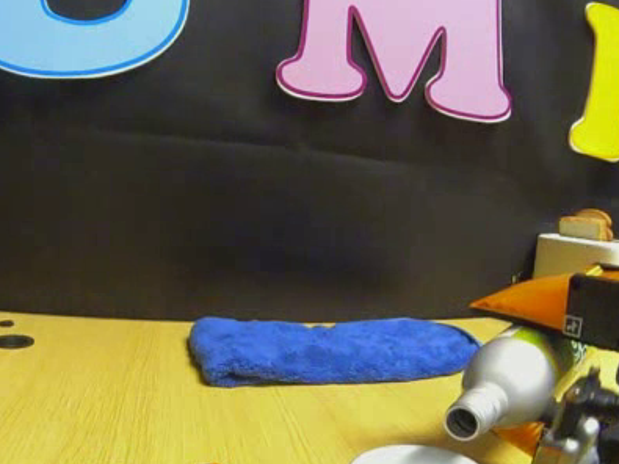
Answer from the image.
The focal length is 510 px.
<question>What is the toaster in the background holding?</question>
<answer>There is a slice of bread in the toaster.</answer>
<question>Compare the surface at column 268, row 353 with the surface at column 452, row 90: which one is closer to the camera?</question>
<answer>The surface at column 268, row 353</answer>
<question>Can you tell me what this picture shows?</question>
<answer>A robot gripper with orange fingers holds a whitish bottle over a wooden table with a blue cloth, a toaster and part of a white dish, in front of a black backdrop with colorful letters.</answer>
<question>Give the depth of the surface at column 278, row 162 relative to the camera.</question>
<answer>624 millimeters</answer>
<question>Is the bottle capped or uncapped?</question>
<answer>Uncapped</answer>
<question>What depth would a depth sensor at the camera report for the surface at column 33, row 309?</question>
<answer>593 millimeters</answer>
